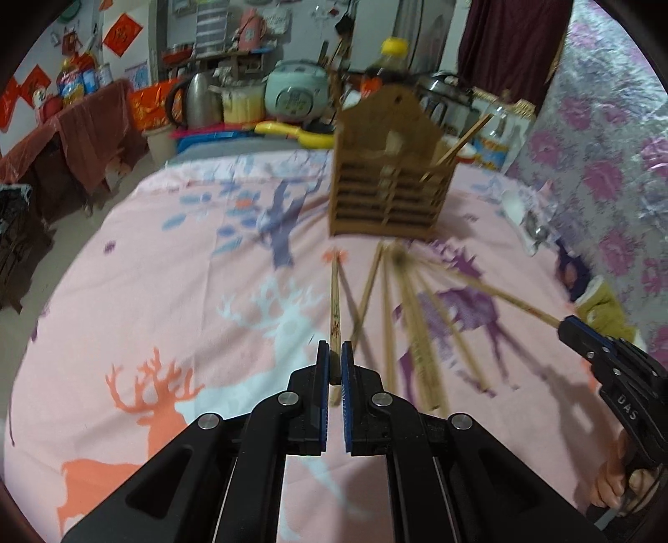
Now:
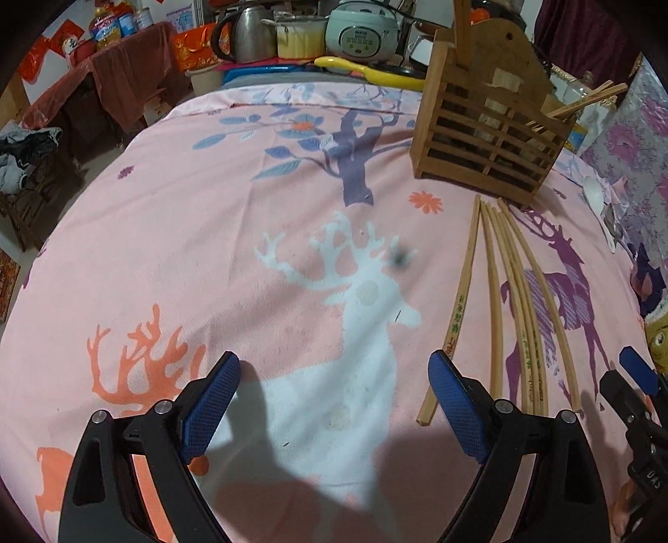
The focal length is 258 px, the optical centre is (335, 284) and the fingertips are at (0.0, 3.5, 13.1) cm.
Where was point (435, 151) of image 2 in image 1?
[341, 215]
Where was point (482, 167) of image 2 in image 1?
[381, 219]
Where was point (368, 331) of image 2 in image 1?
[291, 350]
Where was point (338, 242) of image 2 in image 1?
[269, 297]
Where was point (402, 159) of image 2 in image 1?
[320, 223]
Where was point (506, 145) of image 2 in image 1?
[399, 198]
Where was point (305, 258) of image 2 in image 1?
[249, 310]
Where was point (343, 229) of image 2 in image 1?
[272, 288]
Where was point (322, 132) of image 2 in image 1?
[259, 208]
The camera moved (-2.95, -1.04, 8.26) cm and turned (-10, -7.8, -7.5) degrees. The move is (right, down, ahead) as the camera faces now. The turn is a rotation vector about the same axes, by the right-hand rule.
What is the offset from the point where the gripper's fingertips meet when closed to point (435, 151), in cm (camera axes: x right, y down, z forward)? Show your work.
In image 1: (341, 215)
Lens distortion: too large to triangulate
Estimated depth ≈ 20.4 cm
Right of the camera ≈ 9.4 cm
Down from the camera ≈ -12.4 cm
From the fingertips = (right, down, depth) - fingertips = (9.4, -12.4, 20.4) - (0.0, 3.5, 13.1) = (9.4, -15.9, 7.3) cm
Is that point where the fingertips would close? no
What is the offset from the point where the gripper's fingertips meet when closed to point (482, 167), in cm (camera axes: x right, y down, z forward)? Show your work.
In image 1: (381, 219)
Lens distortion: too large to triangulate
Estimated depth ≈ 20.2 cm
Right of the camera ≈ 14.4 cm
Down from the camera ≈ -11.4 cm
From the fingertips = (right, down, depth) - fingertips = (14.4, -11.4, 20.2) - (0.0, 3.5, 13.1) = (14.4, -14.9, 7.1) cm
Is that point where the fingertips would close? no
